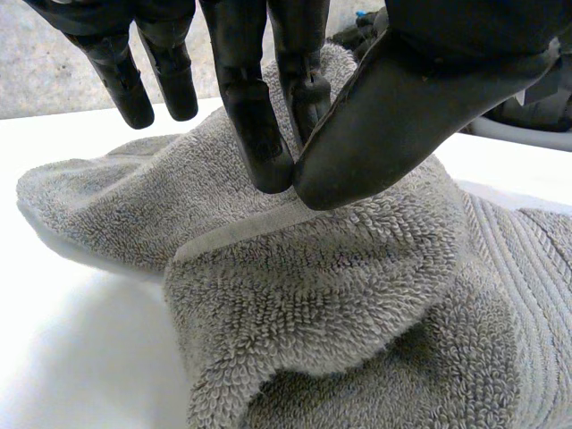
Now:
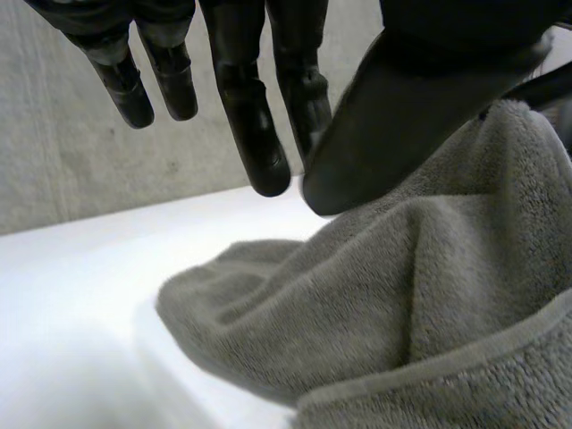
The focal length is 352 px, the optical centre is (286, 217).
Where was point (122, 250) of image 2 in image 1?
out of view
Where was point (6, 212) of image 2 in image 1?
out of view
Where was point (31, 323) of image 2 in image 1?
out of view
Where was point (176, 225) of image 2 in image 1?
[67, 133]
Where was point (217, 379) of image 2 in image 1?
[81, 263]
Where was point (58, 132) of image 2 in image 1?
out of view
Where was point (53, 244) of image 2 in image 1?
out of view
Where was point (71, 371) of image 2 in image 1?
out of view
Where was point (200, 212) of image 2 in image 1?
[100, 123]
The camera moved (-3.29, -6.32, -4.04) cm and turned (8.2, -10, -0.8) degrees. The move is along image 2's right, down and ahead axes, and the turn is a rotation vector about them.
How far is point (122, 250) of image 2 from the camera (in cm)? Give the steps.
In image 1: out of view, so can't triangulate
Depth: about 49.3 cm
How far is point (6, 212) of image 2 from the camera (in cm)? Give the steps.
In image 1: out of view, so can't triangulate
Depth: about 55.6 cm
